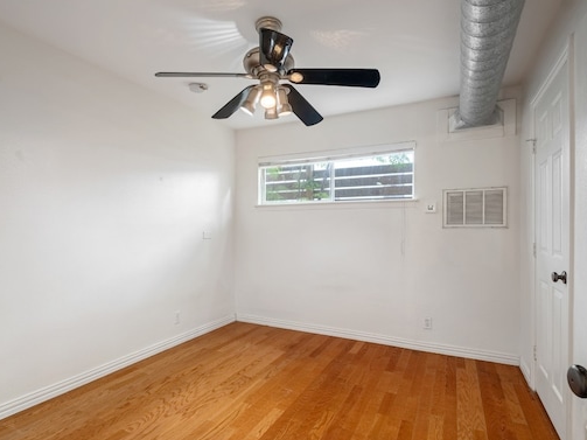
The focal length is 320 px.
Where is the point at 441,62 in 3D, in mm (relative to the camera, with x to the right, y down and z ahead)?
(1152, -1223, 2573)

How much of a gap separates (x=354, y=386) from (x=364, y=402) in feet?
0.71

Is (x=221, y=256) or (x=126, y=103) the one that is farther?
(x=221, y=256)

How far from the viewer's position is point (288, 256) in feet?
12.9

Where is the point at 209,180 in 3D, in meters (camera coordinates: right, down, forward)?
(-1.01, -0.47, 3.82)

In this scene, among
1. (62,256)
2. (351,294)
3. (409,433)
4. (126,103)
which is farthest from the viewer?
(351,294)

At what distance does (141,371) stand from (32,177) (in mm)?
1752

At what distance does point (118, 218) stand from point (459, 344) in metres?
3.37

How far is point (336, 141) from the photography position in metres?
3.70

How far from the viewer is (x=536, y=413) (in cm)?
210

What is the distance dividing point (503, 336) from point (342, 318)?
1.52 metres

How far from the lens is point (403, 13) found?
6.62ft

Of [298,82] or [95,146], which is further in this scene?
[95,146]

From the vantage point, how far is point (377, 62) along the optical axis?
2.56 meters

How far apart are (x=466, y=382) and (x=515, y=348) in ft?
2.35

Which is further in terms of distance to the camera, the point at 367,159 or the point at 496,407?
the point at 367,159

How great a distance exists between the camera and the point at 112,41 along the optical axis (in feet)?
7.48

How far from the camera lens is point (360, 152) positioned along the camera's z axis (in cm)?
359

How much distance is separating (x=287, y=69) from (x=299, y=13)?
0.31 m

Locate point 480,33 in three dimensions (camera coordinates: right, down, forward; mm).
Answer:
(936, -935, 1668)

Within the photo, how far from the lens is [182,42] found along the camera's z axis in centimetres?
228

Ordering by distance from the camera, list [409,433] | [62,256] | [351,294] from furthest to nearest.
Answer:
[351,294] > [62,256] > [409,433]

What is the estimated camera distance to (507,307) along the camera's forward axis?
2933mm
